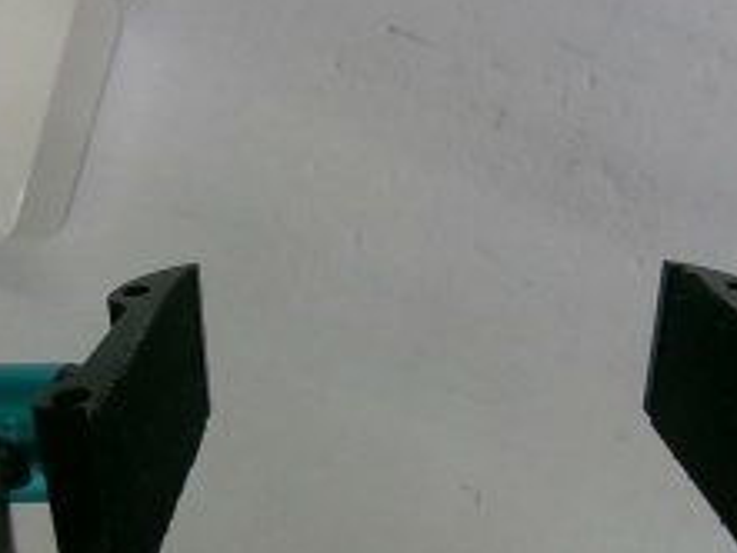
Tell me the distance from the camera to pixel (681,508). (in inches) Leave out the unit.
9.7
Does the gap between the lens and pixel (495,331) exceed 4 inches?
yes
Depth-wise, which is further back, pixel (325,414) or pixel (81,528)?
pixel (325,414)
Give me the direct distance from pixel (275,68) to pixel (625,394). (in inches) Leave out the unit.
6.3
In this picture, how far from the camera is pixel (15,221)? (in inches) Leave out the unit.
8.9
